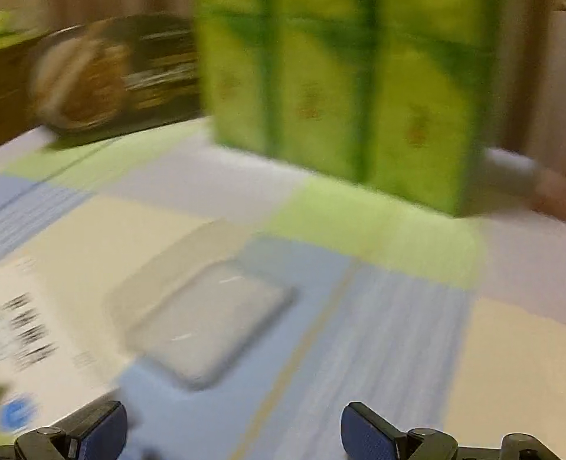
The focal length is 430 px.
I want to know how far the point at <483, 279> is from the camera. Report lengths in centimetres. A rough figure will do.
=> approx. 26 cm
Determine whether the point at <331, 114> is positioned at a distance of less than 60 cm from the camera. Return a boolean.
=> true
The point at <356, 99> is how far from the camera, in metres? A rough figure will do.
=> approx. 0.32 m
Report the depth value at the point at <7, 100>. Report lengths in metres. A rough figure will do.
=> approx. 0.93 m
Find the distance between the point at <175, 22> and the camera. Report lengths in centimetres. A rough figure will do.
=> approx. 44 cm
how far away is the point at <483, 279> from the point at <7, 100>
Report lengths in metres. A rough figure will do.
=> approx. 1.11 m
